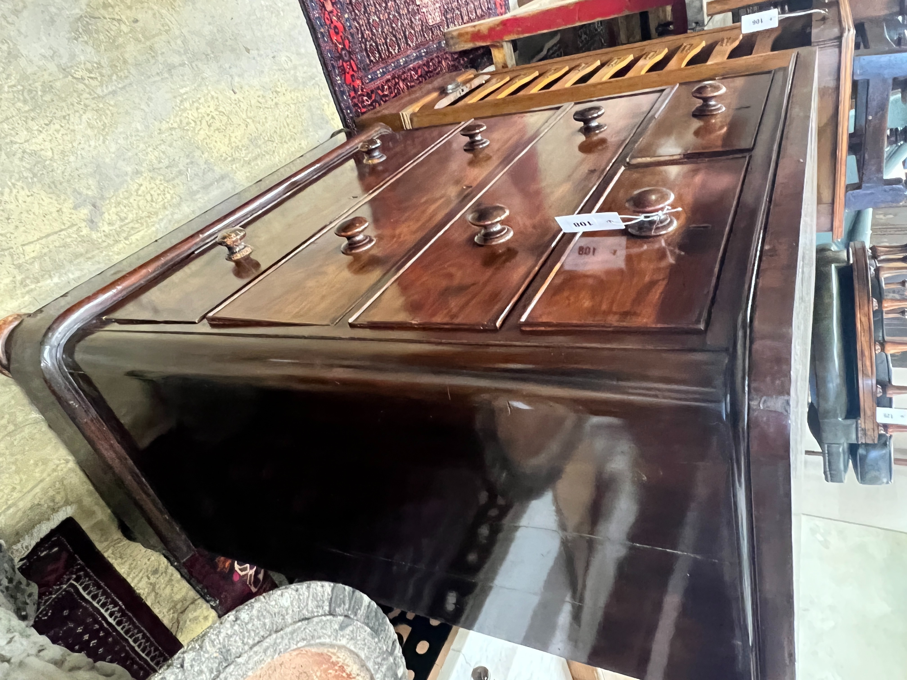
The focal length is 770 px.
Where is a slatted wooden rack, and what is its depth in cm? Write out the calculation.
Location: (582, 75)
Opposite edges: (357, 122), (807, 21)
Apparent size = √((807 − 357)² + (122 − 21)²) = 461 px
True size ≈ 93.1 cm
Depth = focal length × true size ÷ apparent size = 770 × 93.1 ÷ 461 = 155.5 cm
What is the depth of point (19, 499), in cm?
114.3
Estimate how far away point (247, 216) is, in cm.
125.4
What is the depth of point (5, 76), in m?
1.079
